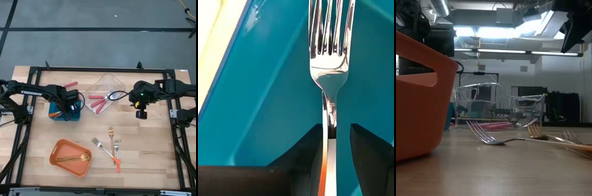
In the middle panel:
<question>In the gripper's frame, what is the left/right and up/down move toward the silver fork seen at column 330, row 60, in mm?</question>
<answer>Left: 3mm, up: 41mm.</answer>
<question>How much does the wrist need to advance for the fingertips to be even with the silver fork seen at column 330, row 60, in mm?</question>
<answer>Approximately 17mm.</answer>
